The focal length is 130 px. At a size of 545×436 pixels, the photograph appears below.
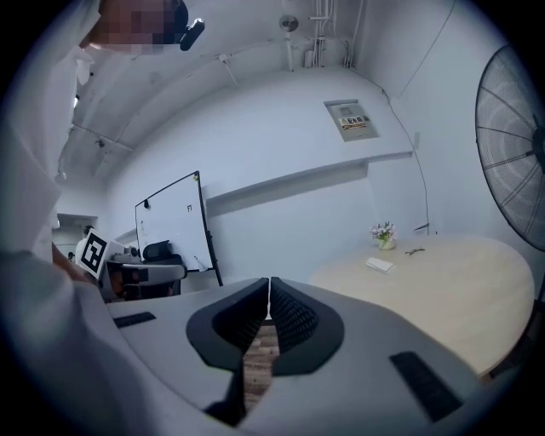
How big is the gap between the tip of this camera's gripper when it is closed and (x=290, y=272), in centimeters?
111.1

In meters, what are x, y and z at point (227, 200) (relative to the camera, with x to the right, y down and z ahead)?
(-0.455, -0.161, 1.237)

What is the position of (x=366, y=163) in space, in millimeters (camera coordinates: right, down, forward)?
(895, -507, 1026)

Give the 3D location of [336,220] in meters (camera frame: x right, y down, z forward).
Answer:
(0.564, 0.039, 1.075)

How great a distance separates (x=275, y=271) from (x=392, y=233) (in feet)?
3.14

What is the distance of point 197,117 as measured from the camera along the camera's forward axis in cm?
128.8

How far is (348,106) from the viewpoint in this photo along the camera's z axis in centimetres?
104.4

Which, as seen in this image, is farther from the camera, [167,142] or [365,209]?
[167,142]

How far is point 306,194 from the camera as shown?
3.700ft

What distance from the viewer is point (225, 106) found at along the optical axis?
48.42 inches

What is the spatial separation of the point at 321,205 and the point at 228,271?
109.2 cm

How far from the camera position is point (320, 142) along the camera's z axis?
3.377ft

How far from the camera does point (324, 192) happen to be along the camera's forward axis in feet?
3.63

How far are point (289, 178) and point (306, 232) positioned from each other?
0.52 meters

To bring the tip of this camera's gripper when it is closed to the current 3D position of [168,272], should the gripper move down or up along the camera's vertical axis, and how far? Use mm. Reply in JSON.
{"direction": "down", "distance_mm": 33}

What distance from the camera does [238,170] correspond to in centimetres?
112.2

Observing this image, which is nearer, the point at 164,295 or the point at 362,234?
the point at 164,295

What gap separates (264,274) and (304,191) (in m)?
0.86

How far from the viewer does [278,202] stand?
45.68 inches

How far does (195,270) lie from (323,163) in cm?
144.3

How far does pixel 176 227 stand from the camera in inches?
40.79

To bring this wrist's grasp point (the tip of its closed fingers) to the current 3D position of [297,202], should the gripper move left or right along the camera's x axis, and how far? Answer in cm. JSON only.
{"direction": "right", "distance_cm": 22.5}

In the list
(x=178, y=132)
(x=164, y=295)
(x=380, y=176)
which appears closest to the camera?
(x=164, y=295)

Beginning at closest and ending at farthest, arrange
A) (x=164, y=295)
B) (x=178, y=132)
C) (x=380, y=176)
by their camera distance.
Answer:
(x=164, y=295), (x=380, y=176), (x=178, y=132)

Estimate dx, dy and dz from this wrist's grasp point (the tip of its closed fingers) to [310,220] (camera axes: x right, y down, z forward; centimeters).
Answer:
(33.4, -1.5, 100.3)

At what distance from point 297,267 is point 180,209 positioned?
119.8cm

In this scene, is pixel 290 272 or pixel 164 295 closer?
pixel 164 295
